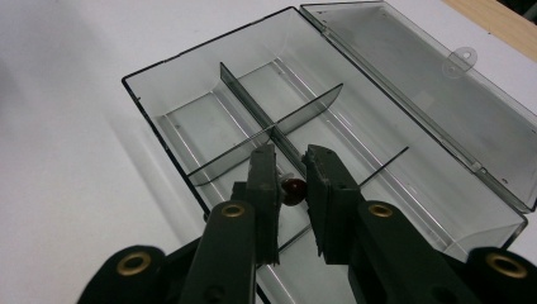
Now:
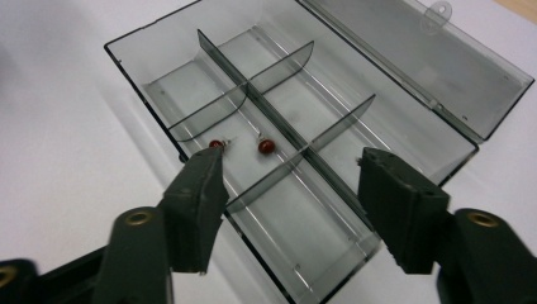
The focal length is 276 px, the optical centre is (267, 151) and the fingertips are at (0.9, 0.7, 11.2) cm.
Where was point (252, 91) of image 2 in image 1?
[276, 134]
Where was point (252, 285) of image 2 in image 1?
out of view
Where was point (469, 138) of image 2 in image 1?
[512, 206]
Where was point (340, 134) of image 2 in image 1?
[366, 184]
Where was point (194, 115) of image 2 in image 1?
[216, 161]
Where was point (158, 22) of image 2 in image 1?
[182, 55]
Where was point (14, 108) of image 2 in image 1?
[12, 135]
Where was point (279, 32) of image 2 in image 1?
[302, 67]
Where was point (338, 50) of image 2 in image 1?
[365, 92]
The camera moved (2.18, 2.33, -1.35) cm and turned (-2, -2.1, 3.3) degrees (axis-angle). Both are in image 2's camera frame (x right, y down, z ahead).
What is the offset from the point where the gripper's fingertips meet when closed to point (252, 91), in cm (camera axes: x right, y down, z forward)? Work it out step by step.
Same point in image 1: (276, 134)
Lens distortion: small
Without the rotation = (276, 134) rotated by (2, 2.1, -3.3) degrees = (285, 123)
Disparity in x = 285 − 252 = 33 px
Pixels from centre = 285 − 267 = 18 px
Depth = (focal length × move right − pixels from centre × move ahead) / disparity = (276 × 2.18 − 18 × (-1.35)) / 33 = (601.68 − (-24.3)) / 33 = 625.98 / 33 = 19.0 cm
Right of the camera = (x − centre x) × depth / focal length = (252 − 267) × 19.0 / 276 = -1.0 cm
Down from the camera = (y − centre y) × depth / focal length = (91 − 151) × 19.0 / 276 = -4.1 cm
From the fingertips = (right, down, depth) − fingertips = (-1.0, -4.1, 19.0) − (0.9, 0.7, 11.2) = (-1.9, -4.8, 7.8) cm
Between the fingers? no
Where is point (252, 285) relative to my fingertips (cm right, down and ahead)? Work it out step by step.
Same point in image 1: out of view, so can't triangulate
Estimated depth ≈ 15.2 cm
Right of the camera = (x − centre x) × depth / focal length = (252 − 267) × 15.2 / 276 = -0.8 cm
Down from the camera = (y − centre y) × depth / focal length = (285 − 151) × 15.2 / 276 = 7.4 cm
From the fingertips = (right, down, depth) − fingertips = (-0.8, 7.4, 15.2) − (0.9, 0.7, 11.2) = (-1.7, 6.7, 4.0) cm
Between the fingers? no
